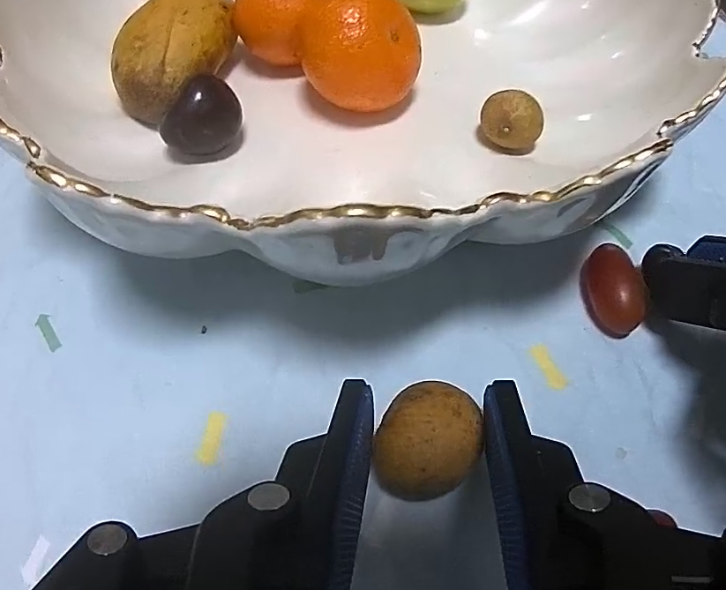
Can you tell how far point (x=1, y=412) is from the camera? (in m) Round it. 0.14
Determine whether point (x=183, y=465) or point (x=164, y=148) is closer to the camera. point (x=183, y=465)
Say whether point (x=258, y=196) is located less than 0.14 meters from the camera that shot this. No
